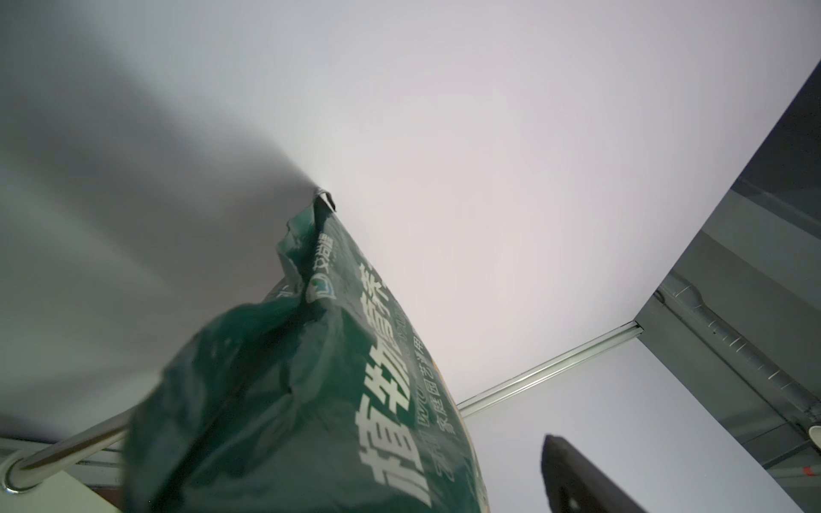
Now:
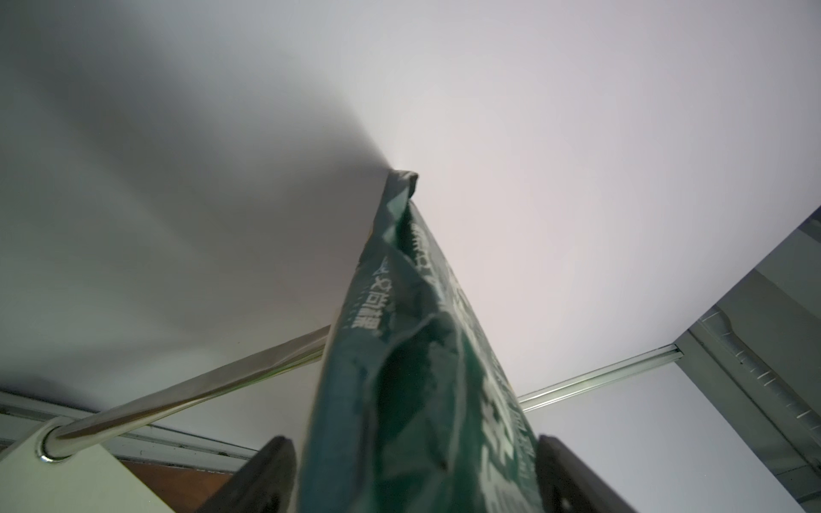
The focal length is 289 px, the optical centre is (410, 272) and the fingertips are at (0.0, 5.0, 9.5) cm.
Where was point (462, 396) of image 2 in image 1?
[330, 353]
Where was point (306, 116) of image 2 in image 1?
[228, 147]
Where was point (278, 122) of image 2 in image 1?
[202, 155]
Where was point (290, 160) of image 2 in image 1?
[220, 187]
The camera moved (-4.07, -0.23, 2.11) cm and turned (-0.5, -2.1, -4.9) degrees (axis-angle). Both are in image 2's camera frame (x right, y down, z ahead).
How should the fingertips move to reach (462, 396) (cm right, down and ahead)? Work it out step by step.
Same point in image 1: (330, 353)
Lens distortion: small
Without the rotation = (330, 353) rotated by (0.5, 2.1, 4.9) degrees = (335, 343)
Shift in x = 335 - 462 = -127 px
Pixels from centre = 335 - 410 = -75 px
Depth = (focal length * move right - pixels from centre * move ahead) / shift = (289 * (-4.07) - (-75) * 2.11) / (-127) = (-1176.23 - (-158.25)) / (-127) = -1017.98 / (-127) = 8.0 cm
Right of the camera: about 1.4 cm
Down from the camera: about 3.2 cm
Offset = (right, down, depth) - fingertips = (1.4, 3.2, 8.0) - (0.0, 5.0, 9.5) = (1.4, -1.8, -1.5) cm
Is that point where the fingertips would close? no
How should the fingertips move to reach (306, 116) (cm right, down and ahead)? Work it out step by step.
Same point in image 1: (228, 147)
Lens distortion: small
Without the rotation = (228, 147) rotated by (0.5, 2.1, 4.9) degrees = (253, 132)
Shift in x = 253 - 306 = -53 px
Pixels from centre = 253 - 410 = -157 px
Depth = (focal length * move right - pixels from centre * move ahead) / shift = (289 * (-4.07) - (-157) * 2.11) / (-53) = (-1176.23 - (-331.27)) / (-53) = -844.96 / (-53) = 15.9 cm
Right of the camera: about -5.8 cm
Down from the camera: about -8.0 cm
Offset = (right, down, depth) - fingertips = (-5.8, -8.0, 15.9) - (0.0, 5.0, 9.5) = (-5.8, -13.0, 6.4) cm
Is that point where the fingertips would close? no
